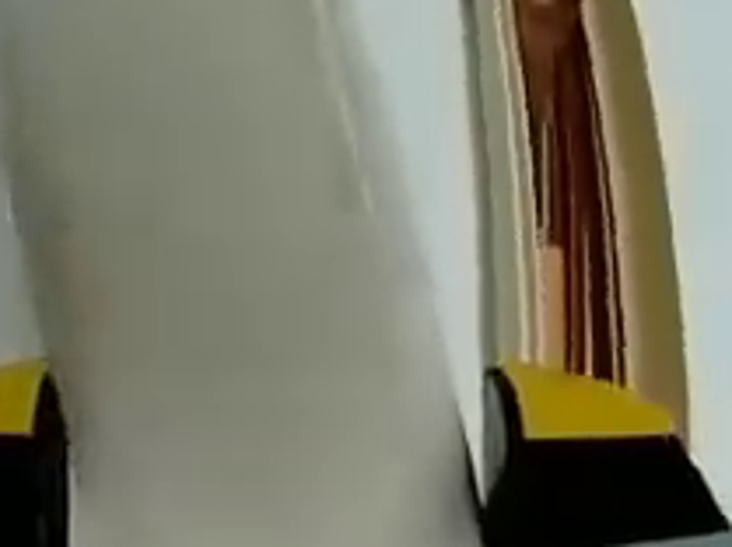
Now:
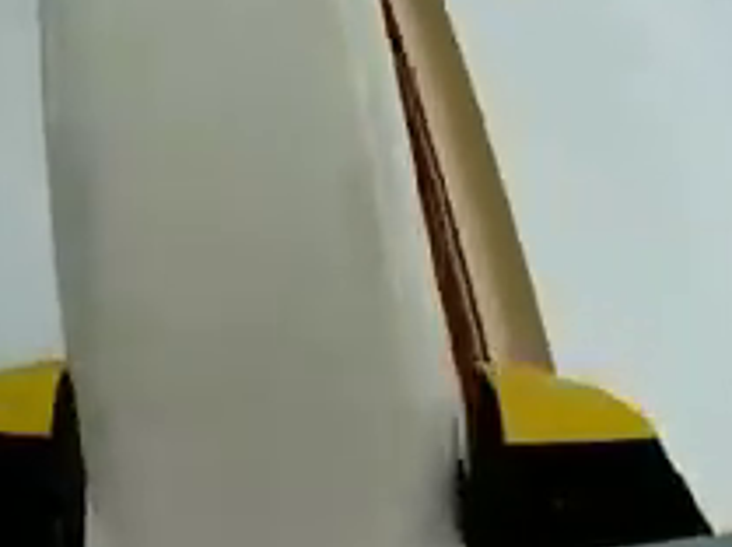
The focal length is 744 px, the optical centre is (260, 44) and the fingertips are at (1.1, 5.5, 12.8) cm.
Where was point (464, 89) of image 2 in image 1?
[650, 154]
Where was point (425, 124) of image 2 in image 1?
[607, 184]
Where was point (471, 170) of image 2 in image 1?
[644, 244]
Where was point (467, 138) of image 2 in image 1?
[646, 209]
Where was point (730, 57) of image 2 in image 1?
out of view
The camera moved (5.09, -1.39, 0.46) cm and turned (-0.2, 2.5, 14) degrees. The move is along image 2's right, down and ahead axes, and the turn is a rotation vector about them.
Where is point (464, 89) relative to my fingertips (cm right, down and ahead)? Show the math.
Same point in image 1: (650, 154)
Lens distortion: too large to triangulate
Estimated depth ≈ 19.5 cm
Right of the camera ≈ 5.5 cm
Down from the camera ≈ 1.2 cm
From the fingertips = (right, down, depth) - fingertips = (5.5, 1.2, 19.5) - (1.1, 5.5, 12.8) = (4.4, -4.3, 6.7) cm
Between the fingers? no
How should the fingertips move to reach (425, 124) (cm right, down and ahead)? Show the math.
Same point in image 1: (607, 184)
Lens distortion: too large to triangulate
Estimated depth ≈ 20.1 cm
Right of the camera = (x - centre x) · depth / focal length = (425 - 260) · 20.1 / 744 = 4.5 cm
Down from the camera = (y - centre y) · depth / focal length = (124 - 44) · 20.1 / 744 = 2.2 cm
From the fingertips = (right, down, depth) - fingertips = (4.5, 2.2, 20.1) - (1.1, 5.5, 12.8) = (3.4, -3.3, 7.3) cm
Between the fingers? no
